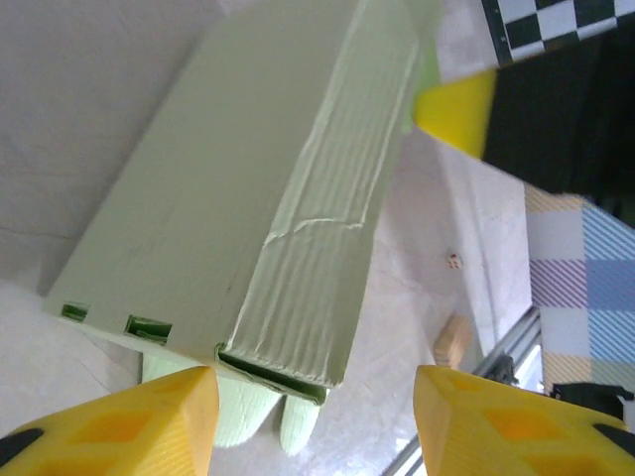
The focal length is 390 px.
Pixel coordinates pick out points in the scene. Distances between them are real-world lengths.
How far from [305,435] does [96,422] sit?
0.668 ft

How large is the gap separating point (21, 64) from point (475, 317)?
48.3 cm

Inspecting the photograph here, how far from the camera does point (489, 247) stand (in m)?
0.52

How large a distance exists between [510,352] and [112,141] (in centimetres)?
60.1

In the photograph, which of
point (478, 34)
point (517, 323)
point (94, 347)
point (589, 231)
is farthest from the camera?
point (589, 231)

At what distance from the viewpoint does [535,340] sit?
69.4 centimetres

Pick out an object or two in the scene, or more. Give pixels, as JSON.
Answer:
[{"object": "paper box", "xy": [218, 198]}]

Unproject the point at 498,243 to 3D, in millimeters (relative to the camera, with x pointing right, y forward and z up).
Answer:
(267, 554, -6)

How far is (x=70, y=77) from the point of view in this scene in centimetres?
15.3

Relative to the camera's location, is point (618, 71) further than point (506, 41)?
No

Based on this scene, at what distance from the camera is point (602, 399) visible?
0.39 meters

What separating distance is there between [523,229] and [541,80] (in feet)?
1.93

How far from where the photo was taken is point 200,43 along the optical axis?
18.7cm

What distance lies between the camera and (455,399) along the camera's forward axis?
0.07 metres

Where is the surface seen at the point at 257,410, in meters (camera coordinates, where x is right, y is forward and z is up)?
(-0.030, 0.218, -0.096)

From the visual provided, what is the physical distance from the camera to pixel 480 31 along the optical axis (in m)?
0.53

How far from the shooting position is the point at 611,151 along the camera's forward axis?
5.60 inches

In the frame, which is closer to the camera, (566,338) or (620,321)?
(620,321)
